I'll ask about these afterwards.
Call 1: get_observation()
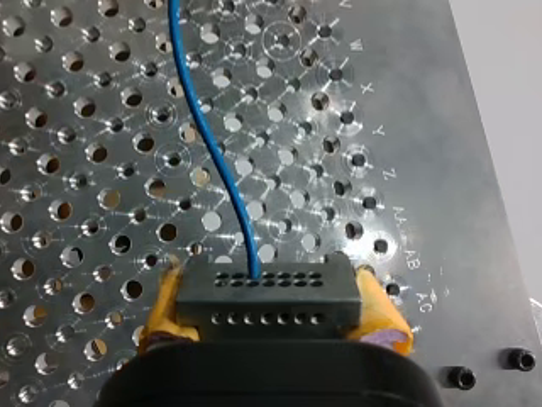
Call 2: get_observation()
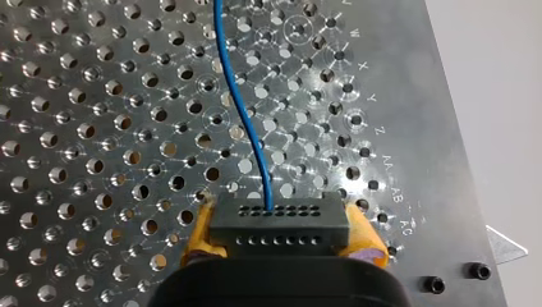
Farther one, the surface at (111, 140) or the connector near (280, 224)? The surface at (111, 140)
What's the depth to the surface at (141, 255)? 21.3 cm
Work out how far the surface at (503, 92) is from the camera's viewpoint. 25.0 cm
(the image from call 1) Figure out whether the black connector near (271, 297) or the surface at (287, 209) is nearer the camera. The black connector near (271, 297)
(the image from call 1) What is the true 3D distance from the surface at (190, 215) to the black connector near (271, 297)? 11.8 cm
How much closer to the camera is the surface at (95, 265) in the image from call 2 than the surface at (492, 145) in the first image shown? 4.0 cm
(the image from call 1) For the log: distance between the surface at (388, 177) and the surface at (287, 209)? 4.9 cm
